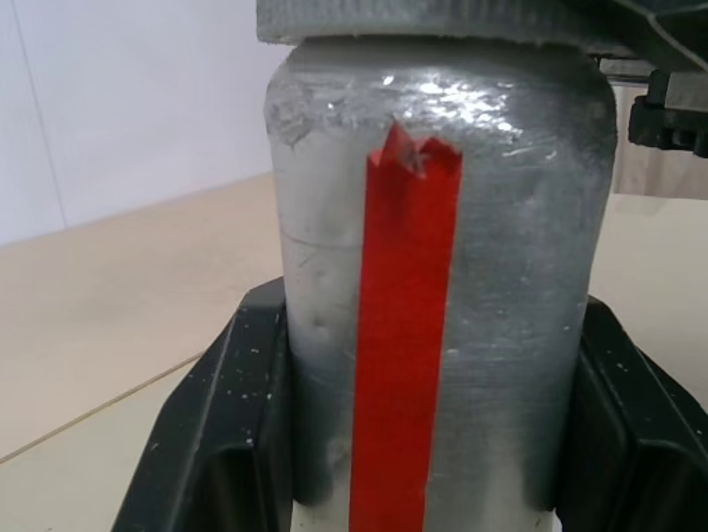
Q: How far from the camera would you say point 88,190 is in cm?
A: 62.2
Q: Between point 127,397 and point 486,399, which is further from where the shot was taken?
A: point 127,397
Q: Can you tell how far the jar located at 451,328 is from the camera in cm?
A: 6.0
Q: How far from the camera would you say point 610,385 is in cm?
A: 6.4
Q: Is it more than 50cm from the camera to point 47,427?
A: No.
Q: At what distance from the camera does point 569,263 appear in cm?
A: 6.1
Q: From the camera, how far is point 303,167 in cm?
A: 6.2
